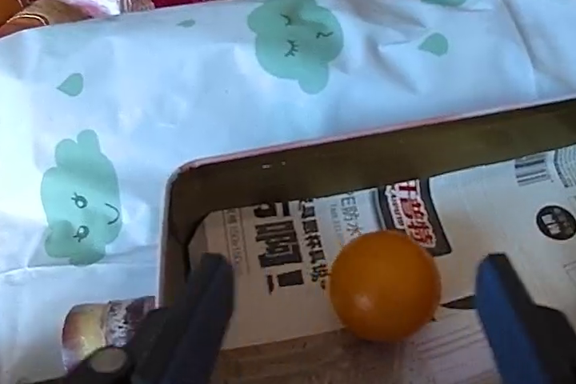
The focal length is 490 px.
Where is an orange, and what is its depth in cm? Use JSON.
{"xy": [386, 286], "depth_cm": 14.1}
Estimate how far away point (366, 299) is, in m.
0.141
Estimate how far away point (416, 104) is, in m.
0.211
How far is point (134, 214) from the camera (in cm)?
19.8
